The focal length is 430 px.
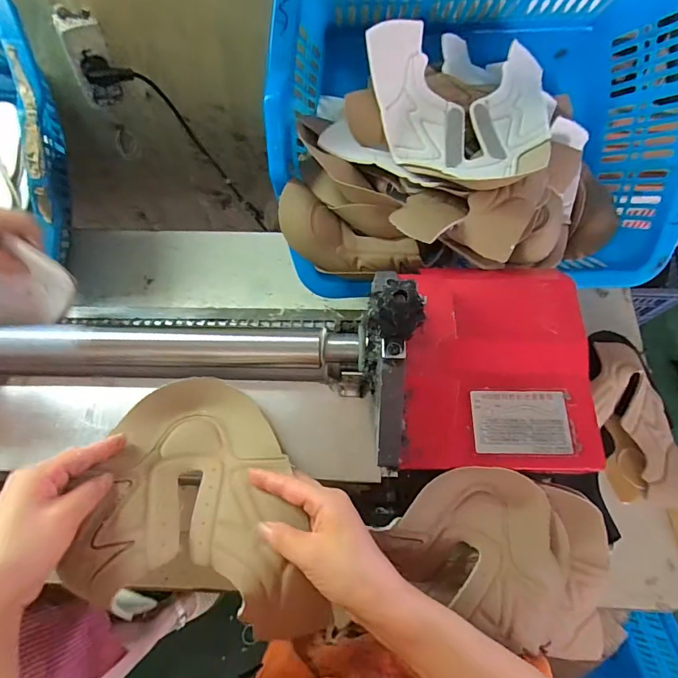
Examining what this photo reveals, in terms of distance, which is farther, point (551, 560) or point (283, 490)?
point (551, 560)

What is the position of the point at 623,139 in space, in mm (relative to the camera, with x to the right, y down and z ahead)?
(413, -289, 629)

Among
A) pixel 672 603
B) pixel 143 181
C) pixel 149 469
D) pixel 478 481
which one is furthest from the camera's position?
pixel 143 181

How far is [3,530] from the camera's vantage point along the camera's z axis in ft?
0.938

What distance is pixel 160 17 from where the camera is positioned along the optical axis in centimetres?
59.8

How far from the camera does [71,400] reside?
1.486 ft

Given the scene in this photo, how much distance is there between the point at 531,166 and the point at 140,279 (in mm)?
598

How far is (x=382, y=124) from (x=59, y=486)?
0.501 meters

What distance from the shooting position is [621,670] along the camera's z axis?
3.387 feet

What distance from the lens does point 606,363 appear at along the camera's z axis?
1.898 feet

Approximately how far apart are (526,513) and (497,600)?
0.291ft

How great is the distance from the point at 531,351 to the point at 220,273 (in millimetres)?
493

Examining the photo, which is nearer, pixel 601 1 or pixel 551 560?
pixel 551 560

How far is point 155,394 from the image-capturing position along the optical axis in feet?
1.390

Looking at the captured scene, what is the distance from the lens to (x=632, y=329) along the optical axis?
2.244 ft

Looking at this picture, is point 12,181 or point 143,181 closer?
point 12,181

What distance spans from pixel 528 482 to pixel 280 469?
250mm

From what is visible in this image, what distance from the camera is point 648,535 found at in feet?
1.864

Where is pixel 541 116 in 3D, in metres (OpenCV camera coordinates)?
(0.252, -0.277, 0.540)

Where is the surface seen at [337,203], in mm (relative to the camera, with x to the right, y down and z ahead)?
(-2, -167, 535)

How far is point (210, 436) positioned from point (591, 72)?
73.1cm

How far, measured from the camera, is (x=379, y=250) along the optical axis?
547 mm

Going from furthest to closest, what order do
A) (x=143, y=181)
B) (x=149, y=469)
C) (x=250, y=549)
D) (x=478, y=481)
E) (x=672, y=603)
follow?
(x=143, y=181), (x=672, y=603), (x=478, y=481), (x=149, y=469), (x=250, y=549)
